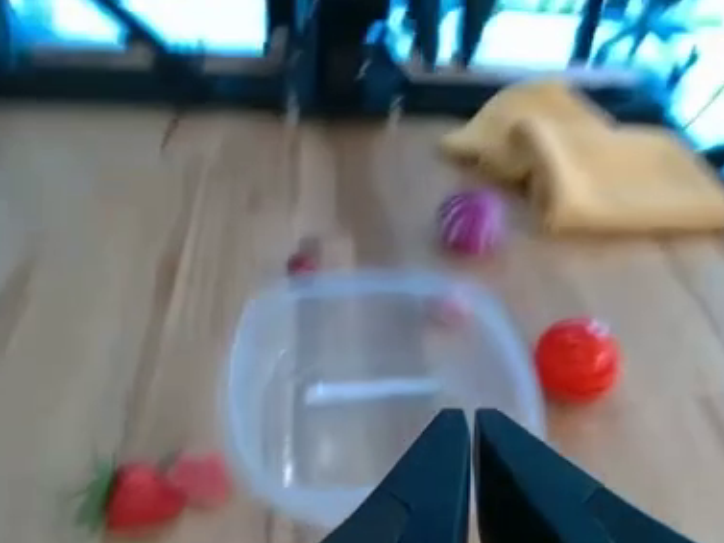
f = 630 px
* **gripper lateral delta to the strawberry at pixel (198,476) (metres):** left by 0.126
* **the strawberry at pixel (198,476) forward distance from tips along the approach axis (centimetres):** 18.4
